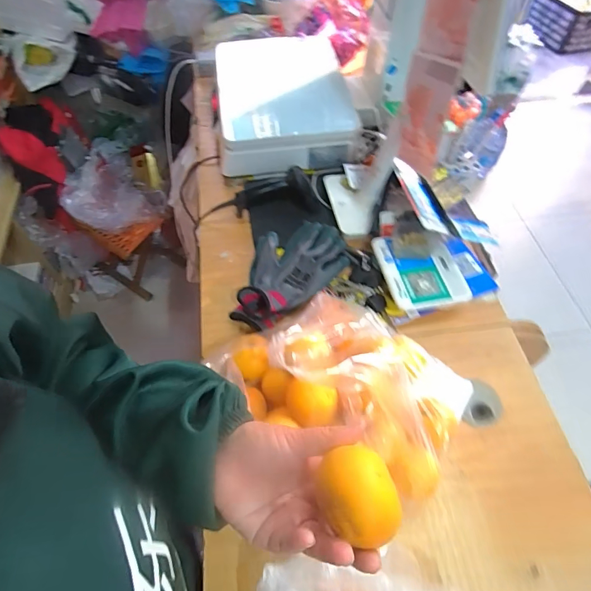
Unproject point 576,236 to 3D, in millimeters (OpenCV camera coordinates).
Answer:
(1249, -267, 1847)

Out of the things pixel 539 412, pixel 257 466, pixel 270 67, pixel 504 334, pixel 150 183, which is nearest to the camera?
pixel 257 466

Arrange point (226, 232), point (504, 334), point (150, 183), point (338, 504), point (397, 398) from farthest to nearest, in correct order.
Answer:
point (150, 183)
point (226, 232)
point (504, 334)
point (397, 398)
point (338, 504)

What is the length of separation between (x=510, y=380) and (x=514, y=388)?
1.2cm

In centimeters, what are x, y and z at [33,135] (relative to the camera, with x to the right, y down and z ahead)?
(-84.3, -51.6, 127.8)

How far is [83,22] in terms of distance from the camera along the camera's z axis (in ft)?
4.431

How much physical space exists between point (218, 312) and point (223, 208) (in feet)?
0.712

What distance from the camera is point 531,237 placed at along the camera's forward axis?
194.2cm

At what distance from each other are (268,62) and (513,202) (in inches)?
62.02

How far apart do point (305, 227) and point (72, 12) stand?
128.9cm

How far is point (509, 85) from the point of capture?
1.823m

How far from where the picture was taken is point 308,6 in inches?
40.66

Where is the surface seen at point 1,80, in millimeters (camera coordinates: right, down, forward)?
(-1003, -736, 1343)

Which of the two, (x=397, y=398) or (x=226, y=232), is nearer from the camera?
(x=397, y=398)

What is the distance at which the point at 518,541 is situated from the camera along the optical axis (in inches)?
19.69

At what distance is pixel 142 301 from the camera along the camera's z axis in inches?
63.90

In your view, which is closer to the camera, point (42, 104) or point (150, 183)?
point (42, 104)

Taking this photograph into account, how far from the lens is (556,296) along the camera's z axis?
183.7cm

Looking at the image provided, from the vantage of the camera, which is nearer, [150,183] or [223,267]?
[223,267]

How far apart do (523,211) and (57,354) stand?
7.093ft

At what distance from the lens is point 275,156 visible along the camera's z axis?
76.7 cm

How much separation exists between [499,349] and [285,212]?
0.418 meters

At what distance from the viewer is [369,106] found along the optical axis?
0.848 meters
